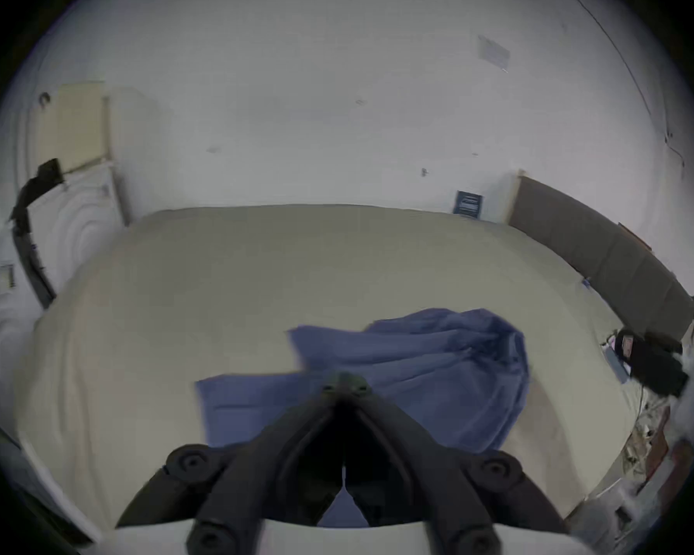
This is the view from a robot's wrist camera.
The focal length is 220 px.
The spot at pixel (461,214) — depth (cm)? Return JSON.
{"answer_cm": 107.1}
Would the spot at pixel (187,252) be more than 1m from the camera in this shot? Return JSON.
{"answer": false}
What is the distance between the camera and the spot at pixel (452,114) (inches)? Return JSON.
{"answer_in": 30.7}
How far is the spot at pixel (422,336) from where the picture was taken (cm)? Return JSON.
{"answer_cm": 32.3}
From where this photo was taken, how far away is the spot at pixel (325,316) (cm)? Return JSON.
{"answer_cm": 37.8}
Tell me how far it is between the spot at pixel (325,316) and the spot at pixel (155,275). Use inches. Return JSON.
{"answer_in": 19.1}
